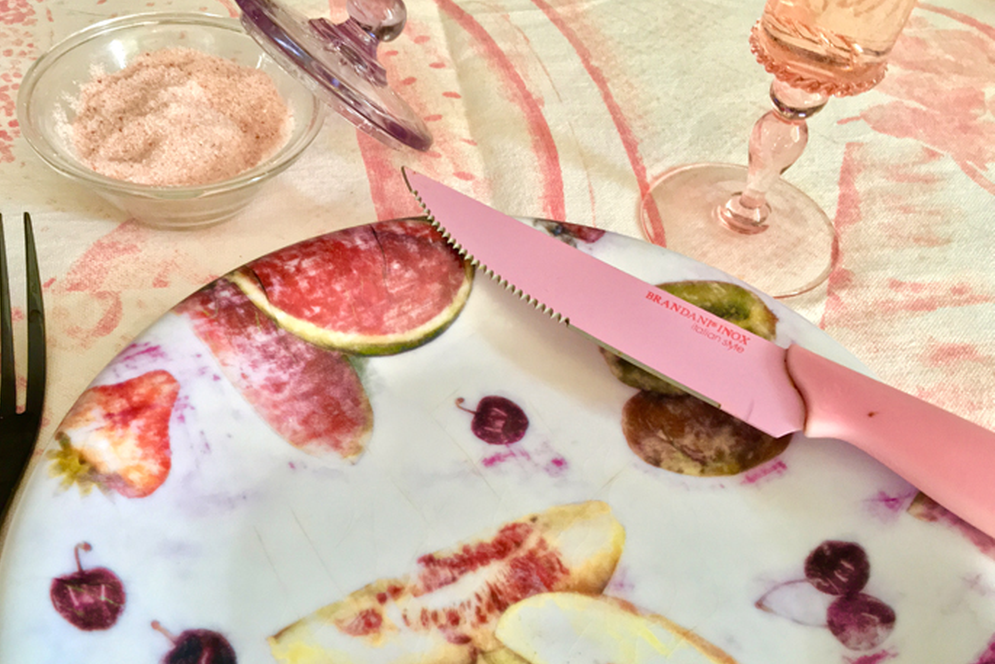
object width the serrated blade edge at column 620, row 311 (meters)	0.018
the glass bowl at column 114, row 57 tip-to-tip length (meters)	0.088
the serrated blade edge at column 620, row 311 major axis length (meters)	0.114
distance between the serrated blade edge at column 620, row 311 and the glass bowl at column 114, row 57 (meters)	0.186
